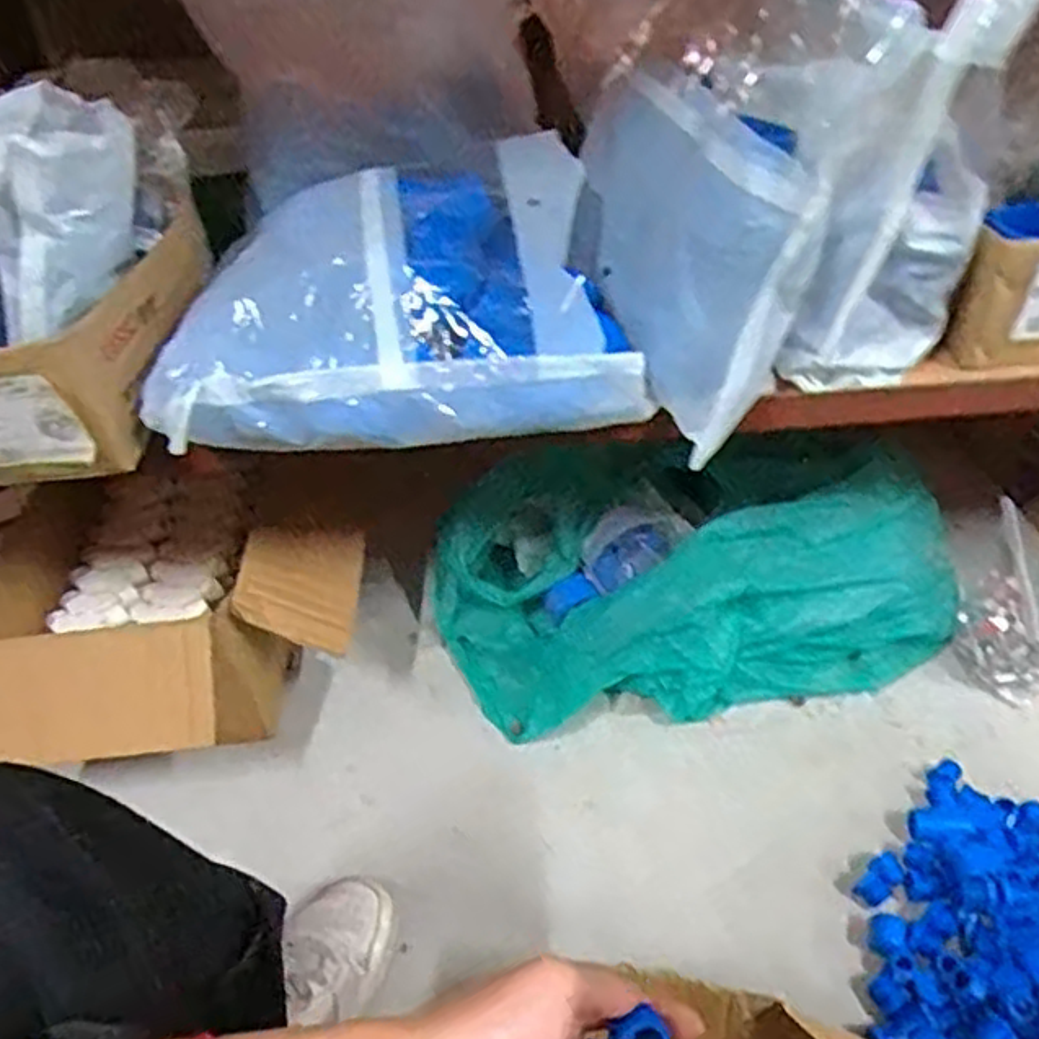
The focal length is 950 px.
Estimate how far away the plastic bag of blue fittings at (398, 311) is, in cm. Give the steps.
Endpoints: (145, 424), (641, 356)
Physical size ~ 36.4 cm
Size in the image = sqrt((641 - 145)**2 + (424 - 356)**2) = 501 px
Distance from the camera = focal length * physical size / size in the image = 950 * 36.4 / 501 = 69.0 cm
